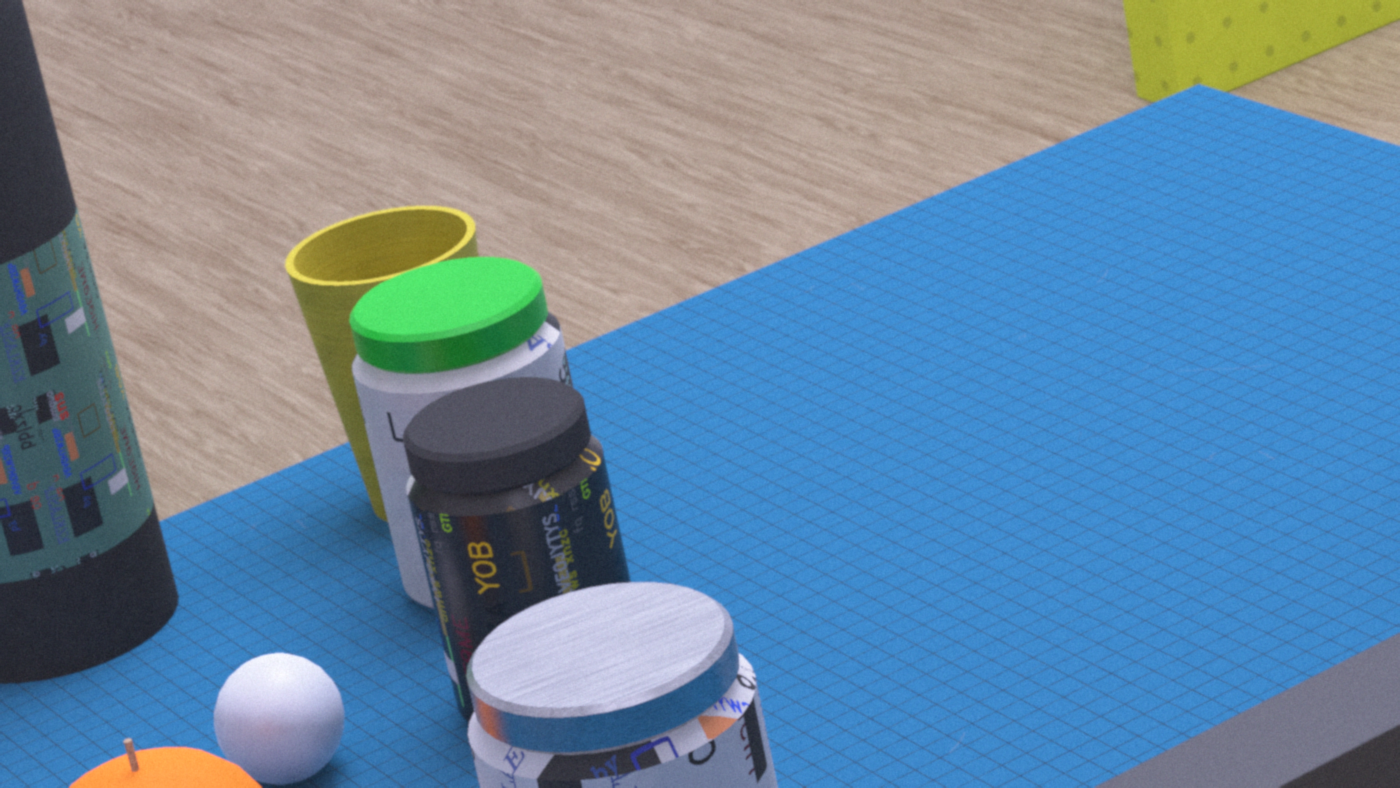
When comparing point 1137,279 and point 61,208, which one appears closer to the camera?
point 61,208

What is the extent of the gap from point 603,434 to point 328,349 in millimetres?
125

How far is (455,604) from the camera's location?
1368mm

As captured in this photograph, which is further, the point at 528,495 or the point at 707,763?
the point at 528,495

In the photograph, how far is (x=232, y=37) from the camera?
5.045 m

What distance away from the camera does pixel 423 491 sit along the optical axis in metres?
1.362

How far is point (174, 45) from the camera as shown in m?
5.058

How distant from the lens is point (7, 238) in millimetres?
1436

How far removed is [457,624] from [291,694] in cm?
5.8

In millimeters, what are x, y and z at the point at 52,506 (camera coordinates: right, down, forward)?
(-226, 39, 1472)

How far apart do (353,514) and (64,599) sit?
134mm

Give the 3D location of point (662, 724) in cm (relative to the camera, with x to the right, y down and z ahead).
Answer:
(-1.0, 9.0, 114.9)

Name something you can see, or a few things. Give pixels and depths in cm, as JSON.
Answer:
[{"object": "jar", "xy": [618, 695], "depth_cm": 114.6}]

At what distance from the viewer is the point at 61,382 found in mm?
1462

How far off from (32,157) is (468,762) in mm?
260

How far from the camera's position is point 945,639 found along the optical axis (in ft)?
4.584

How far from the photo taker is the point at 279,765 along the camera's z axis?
137.0 cm

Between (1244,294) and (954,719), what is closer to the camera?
(954,719)
